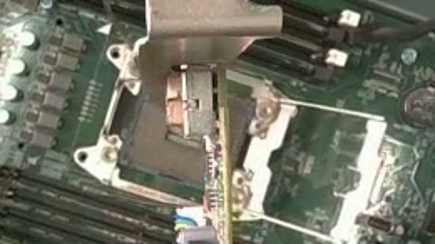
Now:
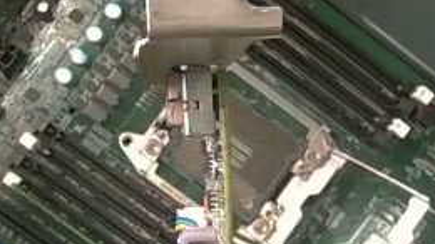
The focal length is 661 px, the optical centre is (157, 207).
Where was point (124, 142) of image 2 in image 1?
[80, 159]
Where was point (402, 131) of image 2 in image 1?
[340, 59]
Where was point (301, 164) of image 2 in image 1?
[256, 123]
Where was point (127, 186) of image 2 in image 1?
[98, 200]
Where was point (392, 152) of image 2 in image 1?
[340, 83]
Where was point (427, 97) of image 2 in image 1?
[354, 19]
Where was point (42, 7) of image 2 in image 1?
out of view
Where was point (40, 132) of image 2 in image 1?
out of view
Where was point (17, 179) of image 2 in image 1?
out of view
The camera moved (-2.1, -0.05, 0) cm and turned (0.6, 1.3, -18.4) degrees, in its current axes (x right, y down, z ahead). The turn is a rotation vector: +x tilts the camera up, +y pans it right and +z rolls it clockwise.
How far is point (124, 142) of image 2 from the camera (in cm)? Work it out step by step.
Same point in image 1: (80, 159)
Lens distortion: small
Without the rotation = (80, 159) rotated by (-0.6, -1.3, 18.4) degrees = (83, 141)
Parallax in x = 83 - 124 = -41 px
Pixels from centre = 83 - 157 = -74 px
Depth = (focal length * move right - pixels from centre * move ahead) / parallax = (661 * (-2.1) - (-74) * 0) / (-41) = (-1388.1 - 0) / (-41) = -1388.1 / (-41) = 33.9 cm
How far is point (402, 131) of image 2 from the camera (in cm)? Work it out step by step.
Same point in image 1: (340, 59)
Lens distortion: small
Without the rotation = (340, 59) rotated by (-0.6, -1.3, 18.4) degrees = (360, 129)
Parallax in x = 360 - 402 = -42 px
Pixels from centre = 360 - 157 = 203 px
Depth = (focal length * move right - pixels from centre * move ahead) / parallax = (661 * (-2.1) - 203 * 0) / (-42) = (-1388.1 - 0) / (-42) = -1388.1 / (-42) = 33.0 cm
